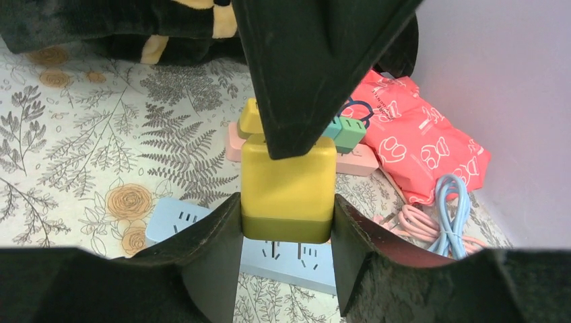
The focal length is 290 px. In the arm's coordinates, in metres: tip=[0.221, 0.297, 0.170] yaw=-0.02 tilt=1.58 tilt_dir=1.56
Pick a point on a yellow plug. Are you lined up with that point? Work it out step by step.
Yellow plug: at (288, 185)
Spot straight below the gripper: (286, 200)
Gap right in the image ≈ -0.011 m
Gap up in the image ≈ -0.012 m, after correcting for the viewing angle (in raw pixels, the point is above the landing spot)
Image right, in the arm's axes = (cos(yaw), sin(yaw)) = (cos(-0.02), sin(-0.02)) = (1.000, -0.020)
Image up, in the arm's axes = (-sin(yaw), cos(yaw)) = (0.020, 1.000)
Move = gap right * image right + gap up * image up = -0.011 * (1.000, -0.020) + (-0.012) * (0.020, 1.000) = (-0.011, -0.012) m
Goal = tip + move = (0.221, 0.297) + (-0.011, -0.012) = (0.210, 0.285) m
Length of the move = sqrt((-0.011)^2 + (-0.012)^2) = 0.016 m
Lined up (within 0.02 m)? 0.016 < 0.02, so yes
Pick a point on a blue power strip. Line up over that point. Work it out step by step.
Blue power strip: at (296, 264)
Spot straight below the gripper: (286, 200)
Gap right in the image ≈ 0.071 m
Gap up in the image ≈ 0.028 m, after correcting for the viewing angle (in raw pixels, the point is below the landing spot)
Image right, in the arm's axes = (cos(yaw), sin(yaw)) = (cos(-0.02), sin(-0.02)) = (1.000, -0.020)
Image up, in the arm's axes = (-sin(yaw), cos(yaw)) = (0.020, 1.000)
Move = gap right * image right + gap up * image up = 0.071 * (1.000, -0.020) + 0.028 * (0.020, 1.000) = (0.072, 0.027) m
Goal = tip + move = (0.221, 0.297) + (0.072, 0.027) = (0.293, 0.324) m
Length of the move = sqrt(0.072^2 + 0.027^2) = 0.077 m
Lined up to begin with (within 0.02 m)? 0.077 >= 0.02, so no
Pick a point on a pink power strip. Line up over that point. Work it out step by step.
Pink power strip: at (357, 163)
Spot straight below the gripper: (286, 200)
Gap right in the image ≈ 0.170 m
Gap up in the image ≈ 0.191 m
Image right, in the arm's axes = (cos(yaw), sin(yaw)) = (cos(-0.02), sin(-0.02)) = (1.000, -0.020)
Image up, in the arm's axes = (-sin(yaw), cos(yaw)) = (0.020, 1.000)
Move = gap right * image right + gap up * image up = 0.170 * (1.000, -0.020) + 0.191 * (0.020, 1.000) = (0.174, 0.188) m
Goal = tip + move = (0.221, 0.297) + (0.174, 0.188) = (0.395, 0.485) m
Length of the move = sqrt(0.174^2 + 0.188^2) = 0.256 m
Lined up to begin with (within 0.02 m)? 0.256 >= 0.02, so no
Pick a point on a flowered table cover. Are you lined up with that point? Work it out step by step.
Flowered table cover: at (114, 124)
Spot straight below the gripper: (286, 200)
Gap right in the image ≈ -0.139 m
Gap up in the image ≈ 0.157 m
Image right, in the arm's axes = (cos(yaw), sin(yaw)) = (cos(-0.02), sin(-0.02)) = (1.000, -0.020)
Image up, in the arm's axes = (-sin(yaw), cos(yaw)) = (0.020, 1.000)
Move = gap right * image right + gap up * image up = -0.139 * (1.000, -0.020) + 0.157 * (0.020, 1.000) = (-0.136, 0.160) m
Goal = tip + move = (0.221, 0.297) + (-0.136, 0.160) = (0.085, 0.457) m
Length of the move = sqrt((-0.136)^2 + 0.160^2) = 0.210 m
Lined up (within 0.02 m)? 0.210 >= 0.02, so no
